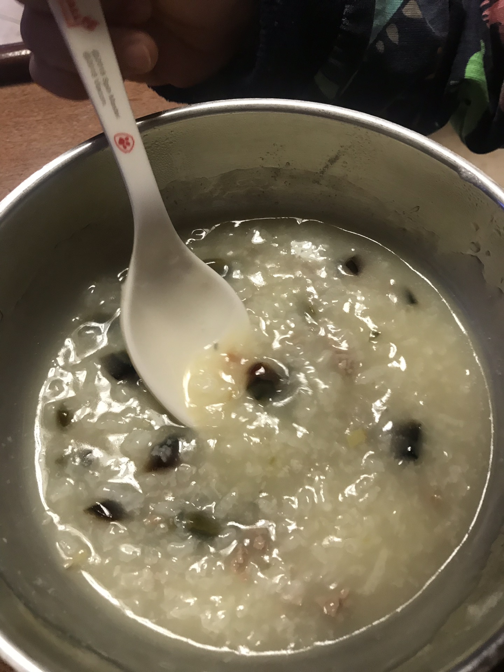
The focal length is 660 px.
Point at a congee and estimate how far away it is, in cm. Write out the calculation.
Position in the image: (271, 447)
Opposite edges: (59, 555), (472, 347)
Size in the image = √((472 - 59)² + (555 - 347)²) = 462 px
True size ≈ 14.1 cm
Depth = focal length × true size / size in the image = 660 × 14.1 / 462 = 20.1 cm
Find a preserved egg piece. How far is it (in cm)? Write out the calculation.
Position in the image: (407, 440)
Opposite edges: (406, 459), (408, 420)
Size in the image = √((408 - 406)² + (459 - 420)²) = 39 px
True size ≈ 1.2 cm
Depth = focal length × true size / size in the image = 660 × 1.2 / 39 = 20.3 cm
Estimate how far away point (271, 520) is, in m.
0.193
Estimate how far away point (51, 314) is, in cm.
22.6
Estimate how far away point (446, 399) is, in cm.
21.2
